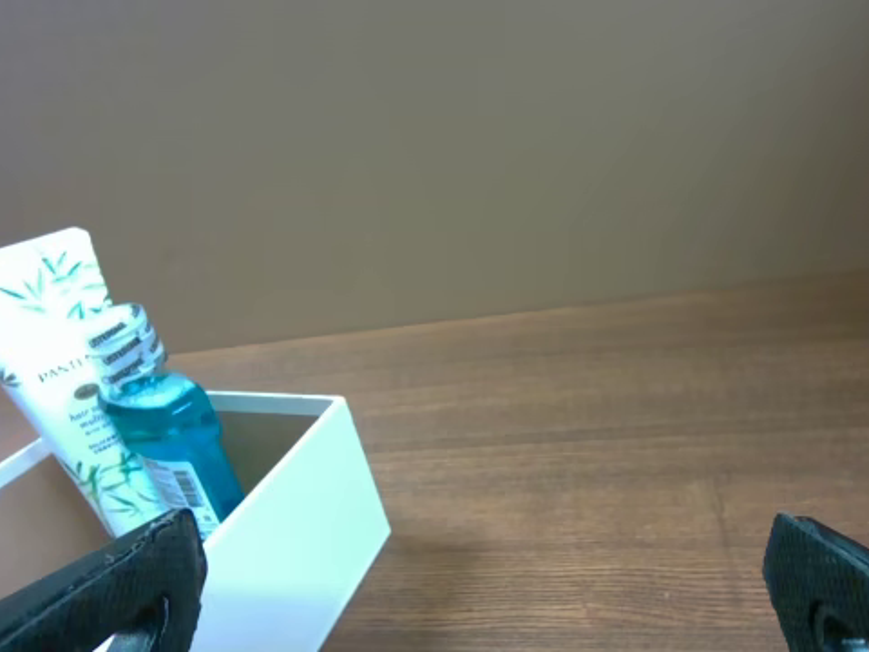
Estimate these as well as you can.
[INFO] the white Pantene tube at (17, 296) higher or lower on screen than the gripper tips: Higher.
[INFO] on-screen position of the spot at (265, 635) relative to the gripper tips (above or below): Below.
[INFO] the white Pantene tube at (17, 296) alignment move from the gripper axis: 24.2 cm left / 3.7 cm down.
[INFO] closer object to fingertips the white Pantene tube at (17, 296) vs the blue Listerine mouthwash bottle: The blue Listerine mouthwash bottle.
